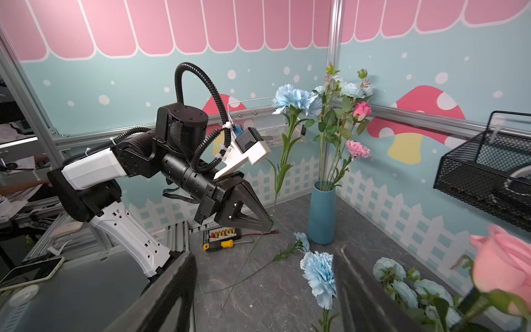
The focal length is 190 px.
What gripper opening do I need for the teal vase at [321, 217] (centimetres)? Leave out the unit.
8.9
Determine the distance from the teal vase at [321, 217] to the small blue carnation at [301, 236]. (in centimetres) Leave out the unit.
9.8
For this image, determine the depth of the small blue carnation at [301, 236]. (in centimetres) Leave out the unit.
66.3
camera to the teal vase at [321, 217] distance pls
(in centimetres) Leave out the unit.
64.6
